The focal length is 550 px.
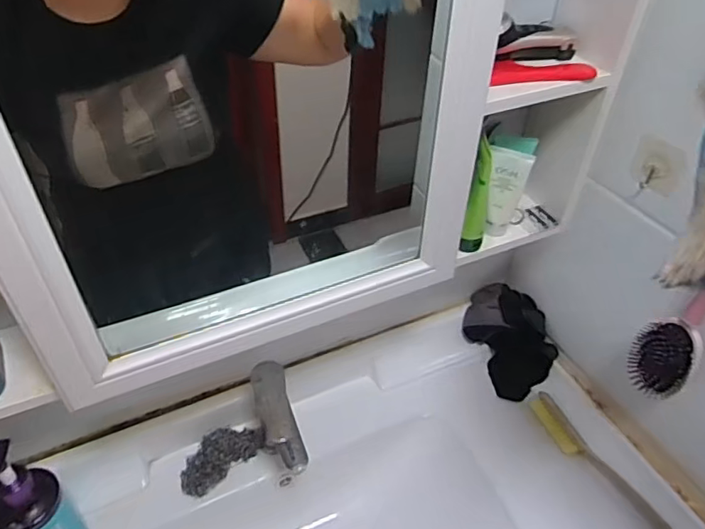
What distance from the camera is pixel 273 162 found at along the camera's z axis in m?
1.951

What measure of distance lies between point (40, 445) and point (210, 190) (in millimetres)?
480

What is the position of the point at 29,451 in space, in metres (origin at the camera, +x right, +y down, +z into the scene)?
(-0.420, 0.240, 0.723)

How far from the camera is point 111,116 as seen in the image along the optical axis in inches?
29.33

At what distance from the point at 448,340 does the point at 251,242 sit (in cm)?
43.7

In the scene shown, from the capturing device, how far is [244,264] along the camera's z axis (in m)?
1.091

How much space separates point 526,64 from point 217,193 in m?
0.605

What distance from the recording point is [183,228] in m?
0.938

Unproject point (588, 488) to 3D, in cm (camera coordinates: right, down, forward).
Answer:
(31.7, 29.8, 78.5)

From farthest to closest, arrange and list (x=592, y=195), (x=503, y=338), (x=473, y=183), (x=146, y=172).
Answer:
(x=503, y=338)
(x=146, y=172)
(x=592, y=195)
(x=473, y=183)

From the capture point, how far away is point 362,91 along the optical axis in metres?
1.997

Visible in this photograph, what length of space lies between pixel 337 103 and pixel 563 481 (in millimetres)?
1495

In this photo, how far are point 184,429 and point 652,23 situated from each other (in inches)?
30.55

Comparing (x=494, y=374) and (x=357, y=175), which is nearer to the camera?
(x=494, y=374)

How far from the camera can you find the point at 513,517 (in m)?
0.761

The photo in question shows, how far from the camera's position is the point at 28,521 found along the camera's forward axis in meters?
0.587

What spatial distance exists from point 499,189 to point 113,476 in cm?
62.7

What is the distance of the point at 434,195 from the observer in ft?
1.815

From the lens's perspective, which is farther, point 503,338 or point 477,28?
point 503,338

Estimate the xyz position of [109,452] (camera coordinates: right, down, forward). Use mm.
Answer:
(-332, 253, 762)

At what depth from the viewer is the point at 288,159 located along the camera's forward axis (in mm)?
2043

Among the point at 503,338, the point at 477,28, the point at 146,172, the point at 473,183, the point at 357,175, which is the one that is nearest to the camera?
the point at 477,28

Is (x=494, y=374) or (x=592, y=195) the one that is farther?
(x=494, y=374)
